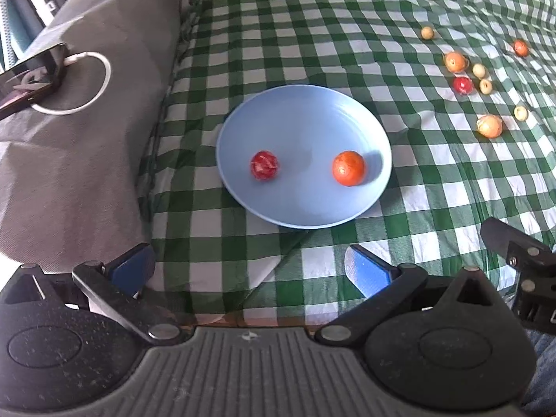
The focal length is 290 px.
**Question:** On a crowded shelf, which would be harder to squeeze into a gap, the light blue plate at (x=302, y=123) or the red fruit at (x=265, y=164)?
**Answer:** The light blue plate.

**Question:** If the image were rotated 180 degrees, which side of the small yellow fruit at (x=486, y=86) would the red fruit at (x=265, y=164) be on, left or right?
**Answer:** Right.

**Question:** Does nudging the phone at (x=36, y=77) on its left side, as the camera sees it, move it farther or closer, relative to the small yellow fruit at (x=486, y=86)?
**Answer:** Closer.

**Question:** Would it be wrong to call the light blue plate at (x=302, y=123) the smaller one compared with the large orange fruit at (x=348, y=166)?
**Answer:** Yes.

**Question:** If you packed items into a bag while scanning the picture left to right, would the large orange fruit at (x=348, y=166) go in after the phone?
**Answer:** Yes.

**Question:** Suppose the gripper picks items starting from the bottom of the frame and working up. Which of the red fruit at (x=265, y=164) or the phone does it pick first?
**Answer:** The red fruit.

